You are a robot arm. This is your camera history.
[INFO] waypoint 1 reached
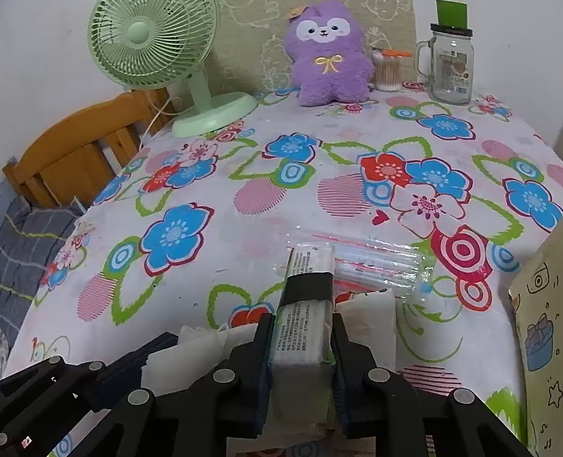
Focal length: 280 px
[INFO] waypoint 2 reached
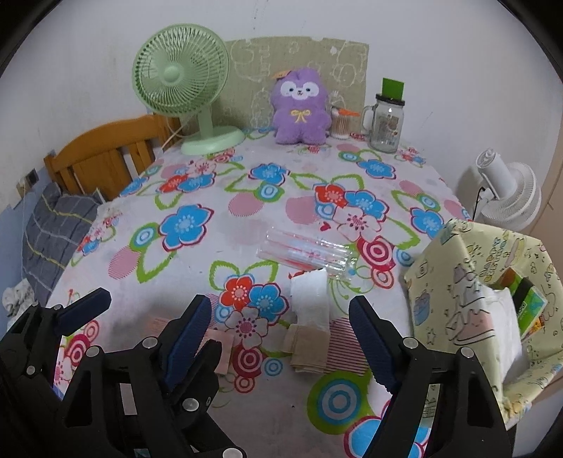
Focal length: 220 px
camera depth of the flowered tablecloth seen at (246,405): 136 mm
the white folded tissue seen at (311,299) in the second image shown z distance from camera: 189 mm
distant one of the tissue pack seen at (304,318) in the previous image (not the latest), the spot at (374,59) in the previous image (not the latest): the spot at (374,59) in the previous image (not the latest)
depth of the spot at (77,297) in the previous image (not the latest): 236 mm
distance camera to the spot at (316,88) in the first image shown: 408 mm
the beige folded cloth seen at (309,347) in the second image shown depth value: 160 mm
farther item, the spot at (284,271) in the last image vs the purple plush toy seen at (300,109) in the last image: the purple plush toy seen at (300,109) in the last image
